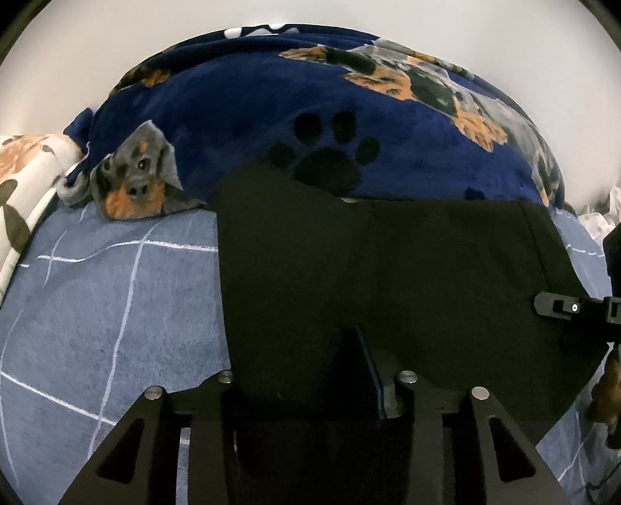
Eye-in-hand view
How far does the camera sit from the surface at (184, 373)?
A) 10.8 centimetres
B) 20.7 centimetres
A) 10.8 centimetres
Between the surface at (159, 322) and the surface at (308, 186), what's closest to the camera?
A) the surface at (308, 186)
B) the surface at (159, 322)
B) the surface at (159, 322)
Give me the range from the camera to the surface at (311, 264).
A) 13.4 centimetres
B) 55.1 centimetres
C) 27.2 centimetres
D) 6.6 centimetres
A) 13.4 centimetres
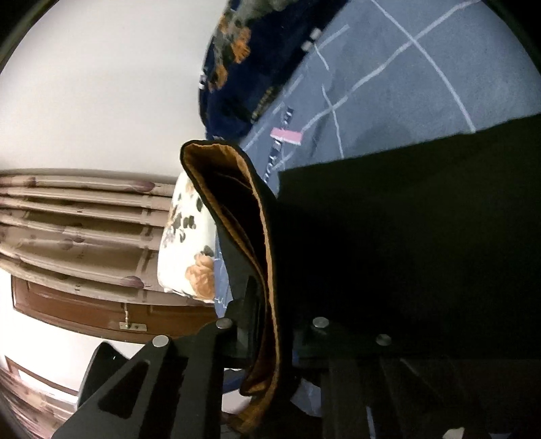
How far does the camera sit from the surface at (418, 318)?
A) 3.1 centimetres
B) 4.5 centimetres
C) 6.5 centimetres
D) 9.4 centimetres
D) 9.4 centimetres
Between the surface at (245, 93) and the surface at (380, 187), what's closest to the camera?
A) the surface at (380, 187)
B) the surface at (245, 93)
A) the surface at (380, 187)
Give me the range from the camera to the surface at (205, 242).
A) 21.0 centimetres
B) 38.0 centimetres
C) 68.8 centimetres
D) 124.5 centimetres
C) 68.8 centimetres
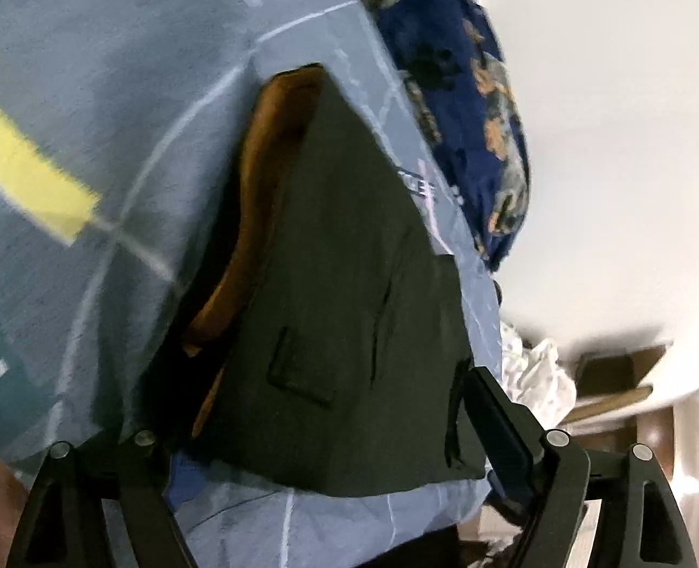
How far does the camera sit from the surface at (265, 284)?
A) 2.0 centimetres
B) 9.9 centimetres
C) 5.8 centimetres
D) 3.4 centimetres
B) 9.9 centimetres
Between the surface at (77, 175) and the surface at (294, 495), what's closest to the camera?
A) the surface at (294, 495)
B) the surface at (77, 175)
B) the surface at (77, 175)
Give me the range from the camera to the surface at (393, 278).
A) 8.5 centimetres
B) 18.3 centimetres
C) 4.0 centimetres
B) 18.3 centimetres
